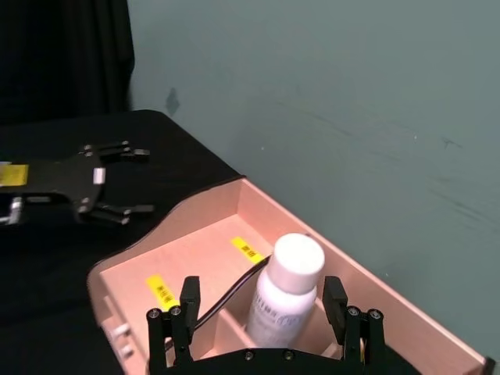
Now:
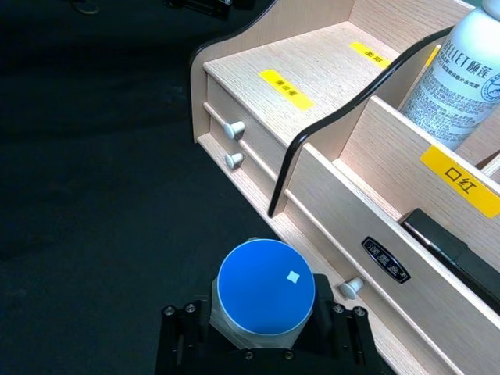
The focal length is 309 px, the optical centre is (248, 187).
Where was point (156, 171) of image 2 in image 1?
[54, 362]
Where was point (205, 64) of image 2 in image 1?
[101, 273]
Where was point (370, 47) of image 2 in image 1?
[248, 240]
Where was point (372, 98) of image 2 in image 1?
[220, 313]
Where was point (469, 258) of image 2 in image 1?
out of view
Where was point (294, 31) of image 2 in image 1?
[186, 232]
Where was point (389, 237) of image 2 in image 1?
out of view
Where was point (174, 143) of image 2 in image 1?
[80, 327]
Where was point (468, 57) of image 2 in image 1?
[263, 304]
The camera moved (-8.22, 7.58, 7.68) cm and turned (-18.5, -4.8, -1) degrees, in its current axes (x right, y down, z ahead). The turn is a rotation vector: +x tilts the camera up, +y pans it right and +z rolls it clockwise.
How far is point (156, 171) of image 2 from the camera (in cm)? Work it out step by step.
Same point in image 1: (54, 362)
Lens distortion: small
With the camera's turn undone = (54, 362) rotated by (18.5, 4.8, 1) degrees = (105, 240)
Shift in y = 240 - 171 = 69 px
Pixels from centre = 240 - 187 = 53 px
Depth = (focal length * move down - pixels from centre * move ahead) / shift = (309 * 7.58 - 53 * 7.68) / 69 = (2342.22 - 407.04) / 69 = 1935.18 / 69 = 28.0 cm
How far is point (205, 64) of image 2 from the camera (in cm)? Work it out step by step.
Same point in image 1: (101, 273)
Lens distortion: small
With the camera's turn undone = (101, 273) rotated by (18.5, 4.8, 1) degrees = (135, 168)
Shift in y = 168 - 64 = 104 px
Pixels from centre = 168 - 187 = -19 px
Depth = (focal length * move down - pixels from centre * move ahead) / shift = (309 * 7.58 - (-19) * 7.68) / 104 = (2342.22 - (-145.92)) / 104 = 2488.14 / 104 = 23.9 cm
